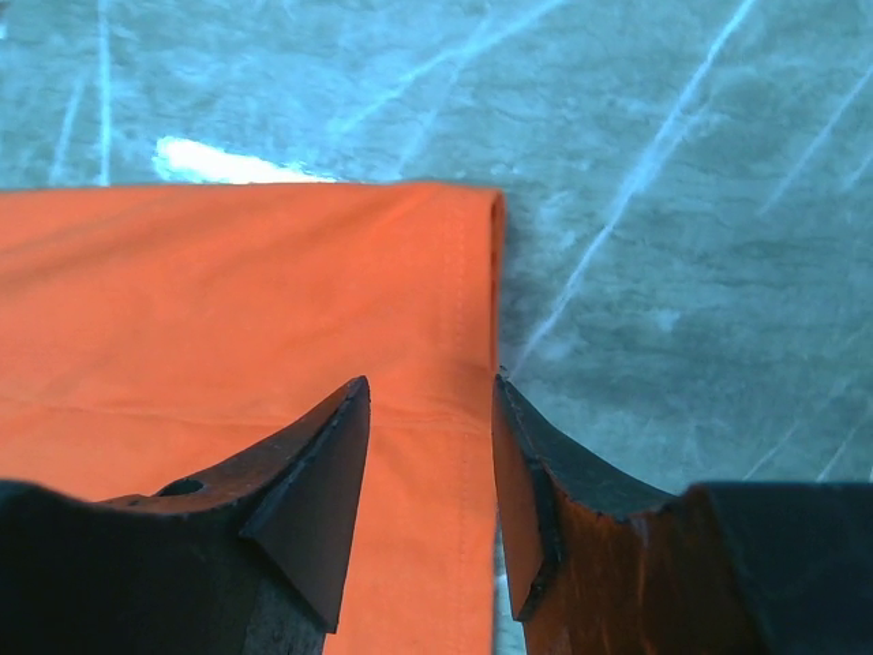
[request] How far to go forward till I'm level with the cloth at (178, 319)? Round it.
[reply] Approx. 0.05 meters
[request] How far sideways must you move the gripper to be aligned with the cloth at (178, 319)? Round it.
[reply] Left by 0.10 meters
